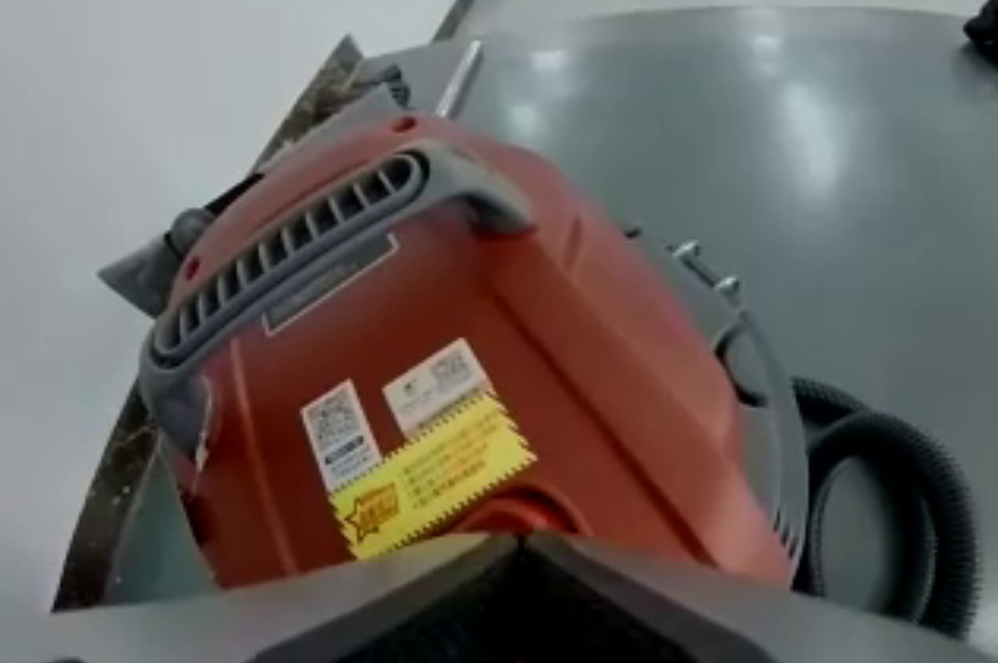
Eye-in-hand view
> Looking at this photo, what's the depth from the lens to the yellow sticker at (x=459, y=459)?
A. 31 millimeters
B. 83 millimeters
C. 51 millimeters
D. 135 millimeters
D
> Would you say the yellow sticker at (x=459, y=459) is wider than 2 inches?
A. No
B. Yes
A
